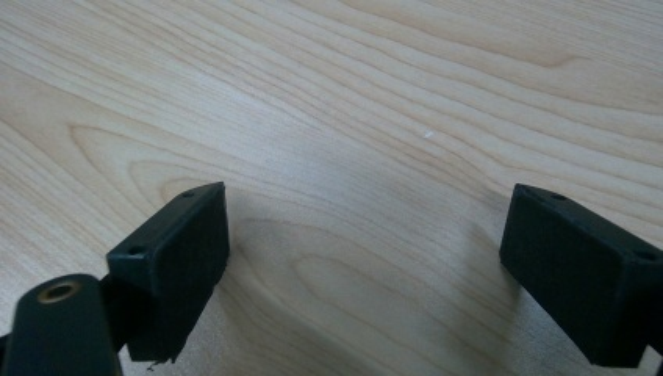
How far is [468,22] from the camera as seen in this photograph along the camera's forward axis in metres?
0.150

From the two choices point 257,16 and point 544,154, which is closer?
point 544,154

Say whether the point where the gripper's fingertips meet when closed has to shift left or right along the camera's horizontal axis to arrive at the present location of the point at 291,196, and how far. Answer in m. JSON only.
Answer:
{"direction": "left", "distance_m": 0.022}

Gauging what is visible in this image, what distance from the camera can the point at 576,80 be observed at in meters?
0.134

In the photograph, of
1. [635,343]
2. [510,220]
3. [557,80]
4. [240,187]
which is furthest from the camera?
[557,80]

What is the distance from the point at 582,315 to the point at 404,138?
7.3 cm

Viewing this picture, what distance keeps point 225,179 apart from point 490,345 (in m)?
0.093

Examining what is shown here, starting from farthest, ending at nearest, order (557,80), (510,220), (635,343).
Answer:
(557,80) > (510,220) > (635,343)

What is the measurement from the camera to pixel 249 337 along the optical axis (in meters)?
0.092

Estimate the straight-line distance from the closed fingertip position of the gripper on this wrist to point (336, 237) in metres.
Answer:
0.013

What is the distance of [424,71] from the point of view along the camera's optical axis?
0.136m

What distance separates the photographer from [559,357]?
0.296 ft

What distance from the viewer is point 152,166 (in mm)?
116

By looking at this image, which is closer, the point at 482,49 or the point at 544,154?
the point at 544,154

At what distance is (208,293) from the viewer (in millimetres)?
92

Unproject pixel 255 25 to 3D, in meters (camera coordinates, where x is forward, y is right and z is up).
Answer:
(0.150, -0.033, 0.071)

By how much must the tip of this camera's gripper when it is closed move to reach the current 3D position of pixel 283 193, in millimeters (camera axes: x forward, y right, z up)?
(0, -24, 5)

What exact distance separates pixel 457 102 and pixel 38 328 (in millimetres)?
132

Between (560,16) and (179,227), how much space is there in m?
0.179

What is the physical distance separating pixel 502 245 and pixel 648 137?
0.074 metres

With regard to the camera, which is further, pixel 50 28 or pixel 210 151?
pixel 50 28

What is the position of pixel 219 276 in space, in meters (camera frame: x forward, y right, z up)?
(0.099, -0.032, -0.026)

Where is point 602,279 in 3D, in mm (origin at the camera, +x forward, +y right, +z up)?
(62, 50, -17)

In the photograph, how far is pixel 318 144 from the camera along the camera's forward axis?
120 mm

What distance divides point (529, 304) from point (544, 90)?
0.276 ft

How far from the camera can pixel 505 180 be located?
113mm

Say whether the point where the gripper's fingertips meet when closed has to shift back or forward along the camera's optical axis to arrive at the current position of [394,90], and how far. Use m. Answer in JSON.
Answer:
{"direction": "forward", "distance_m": 0.019}
